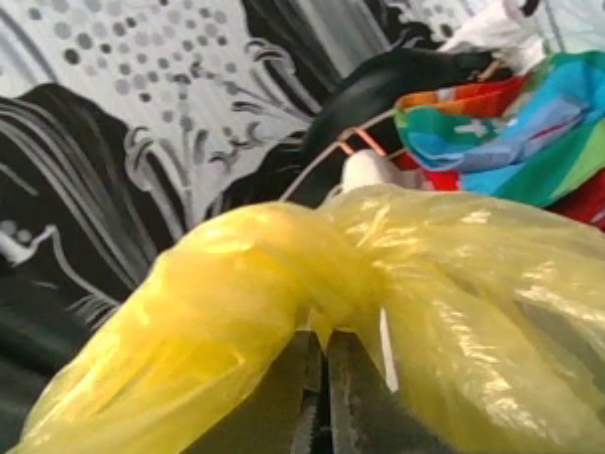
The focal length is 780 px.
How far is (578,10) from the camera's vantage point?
2.221 feet

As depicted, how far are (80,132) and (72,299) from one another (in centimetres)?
15.3

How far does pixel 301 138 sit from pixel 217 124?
0.340ft

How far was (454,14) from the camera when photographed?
77.2 centimetres

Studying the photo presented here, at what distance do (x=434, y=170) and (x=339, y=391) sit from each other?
1.714 ft

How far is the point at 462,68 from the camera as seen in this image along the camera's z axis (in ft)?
2.313

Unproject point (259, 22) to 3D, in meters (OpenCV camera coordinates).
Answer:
(-0.045, -0.216, 0.828)

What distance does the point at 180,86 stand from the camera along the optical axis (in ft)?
2.534

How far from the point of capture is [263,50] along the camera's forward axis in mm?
830

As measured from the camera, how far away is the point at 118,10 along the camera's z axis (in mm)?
738

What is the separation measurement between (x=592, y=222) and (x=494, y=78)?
194mm

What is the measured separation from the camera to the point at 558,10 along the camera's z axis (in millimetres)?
691

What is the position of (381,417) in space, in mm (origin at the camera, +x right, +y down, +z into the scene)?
(10, 24, 97)

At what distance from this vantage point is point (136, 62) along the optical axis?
747 millimetres

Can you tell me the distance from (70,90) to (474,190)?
0.374 m

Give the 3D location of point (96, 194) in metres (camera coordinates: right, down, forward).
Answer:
(-0.190, -0.030, 0.721)

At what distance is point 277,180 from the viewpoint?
0.834 meters

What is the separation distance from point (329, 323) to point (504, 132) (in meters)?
0.540
